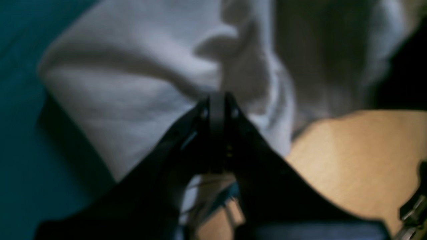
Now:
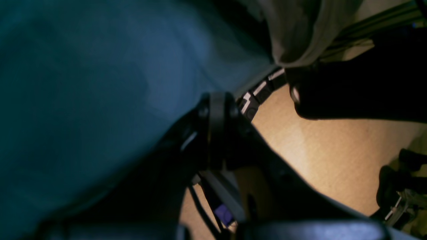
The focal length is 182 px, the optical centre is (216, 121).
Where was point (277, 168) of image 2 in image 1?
on the gripper
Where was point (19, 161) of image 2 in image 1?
out of view
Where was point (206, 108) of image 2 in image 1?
on the gripper
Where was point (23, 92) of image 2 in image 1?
[52, 173]
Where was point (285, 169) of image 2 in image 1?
on the gripper
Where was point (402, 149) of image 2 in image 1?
out of view
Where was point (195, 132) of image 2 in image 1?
on the gripper
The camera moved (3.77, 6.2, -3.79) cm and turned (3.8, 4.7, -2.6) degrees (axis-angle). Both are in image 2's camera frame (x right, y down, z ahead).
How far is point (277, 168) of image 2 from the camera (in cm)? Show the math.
Match in image 1: it moves with the camera, so can't triangulate
Depth: about 6.6 cm
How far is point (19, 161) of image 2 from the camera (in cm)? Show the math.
Match in image 1: out of view, so can't triangulate
Depth: about 14.9 cm
